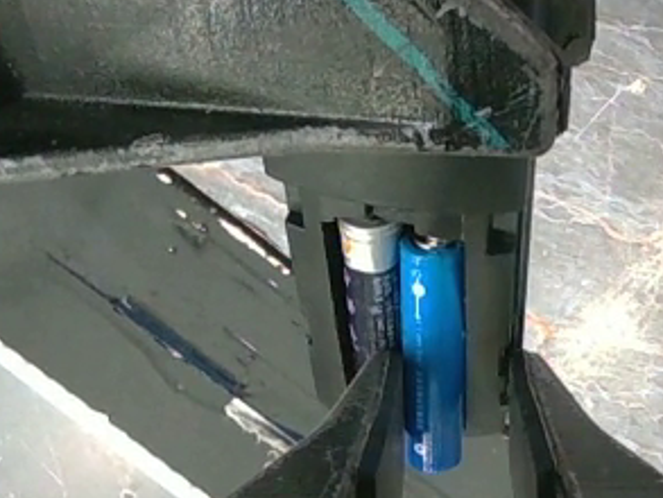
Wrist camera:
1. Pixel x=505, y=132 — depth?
Somewhere near 3.9 inches.
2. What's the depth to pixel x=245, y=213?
Roughly 12.8 inches.
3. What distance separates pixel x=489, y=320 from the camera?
Maybe 5.2 inches.
